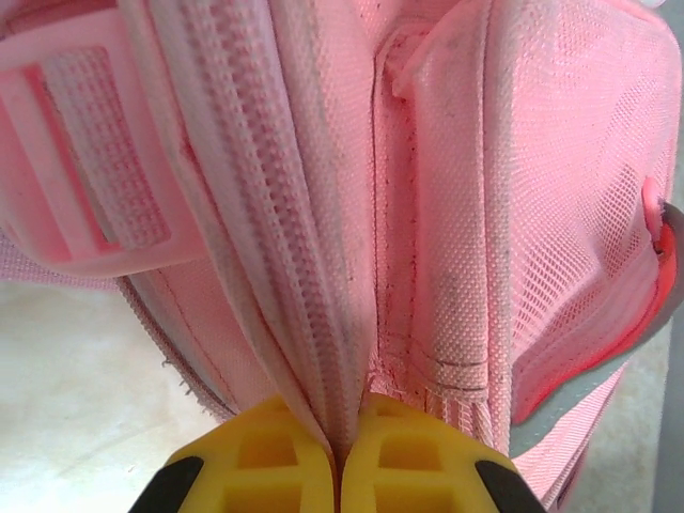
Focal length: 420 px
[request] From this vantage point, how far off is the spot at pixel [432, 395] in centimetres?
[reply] 8.9 centimeters
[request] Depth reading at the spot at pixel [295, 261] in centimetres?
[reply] 6.7 centimeters
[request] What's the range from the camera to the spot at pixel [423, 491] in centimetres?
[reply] 5.9 centimeters
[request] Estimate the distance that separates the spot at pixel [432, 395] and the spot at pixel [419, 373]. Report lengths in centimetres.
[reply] 0.5 centimeters
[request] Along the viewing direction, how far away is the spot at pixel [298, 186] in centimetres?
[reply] 6.4 centimeters
